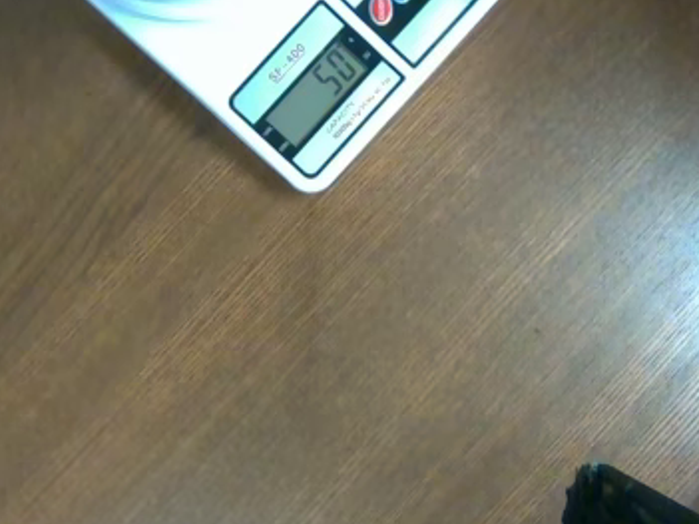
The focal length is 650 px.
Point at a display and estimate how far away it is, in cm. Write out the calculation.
Location: (339, 70)
Opposite edges: (281, 132), (353, 55)
Size in the image = √((353 − 281)² + (132 − 55)²) = 105 px
Actual size ≈ 5.1 cm
Distance from the camera = focal length × actual size ÷ size in the image = 650 × 5.1 ÷ 105 = 31.6 cm
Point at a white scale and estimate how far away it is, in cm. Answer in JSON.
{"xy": [303, 44], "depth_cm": 30.8}
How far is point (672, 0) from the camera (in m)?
0.32
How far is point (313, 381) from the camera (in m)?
0.32
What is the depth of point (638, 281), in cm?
31.6
